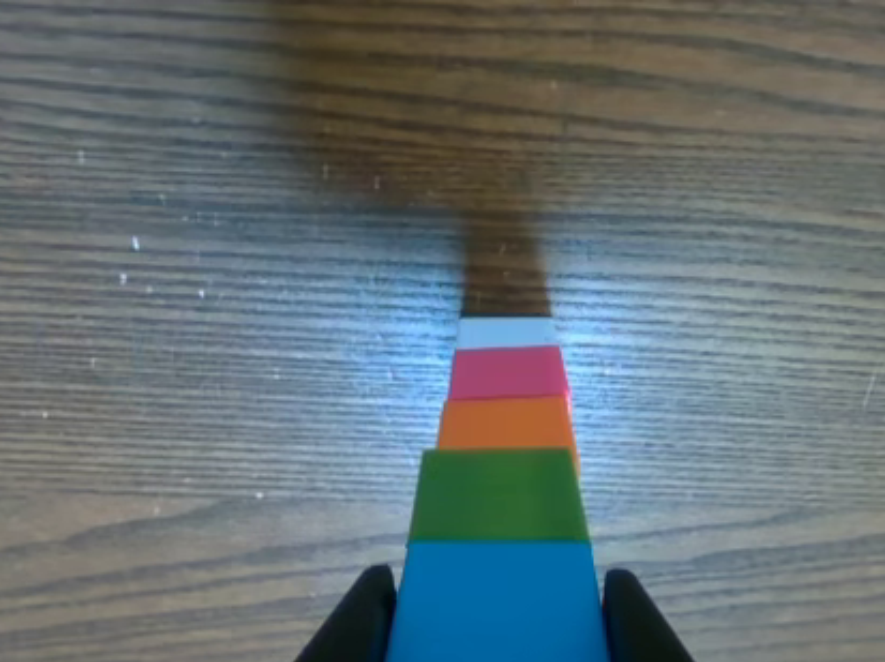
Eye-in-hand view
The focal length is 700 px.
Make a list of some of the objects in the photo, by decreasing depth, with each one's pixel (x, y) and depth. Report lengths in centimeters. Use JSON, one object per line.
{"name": "light blue block", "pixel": [474, 333], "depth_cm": 18.0}
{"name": "pink block", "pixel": [517, 371], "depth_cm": 15.1}
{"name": "orange block", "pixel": [541, 420], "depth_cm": 12.5}
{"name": "green block", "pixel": [472, 493], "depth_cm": 10.3}

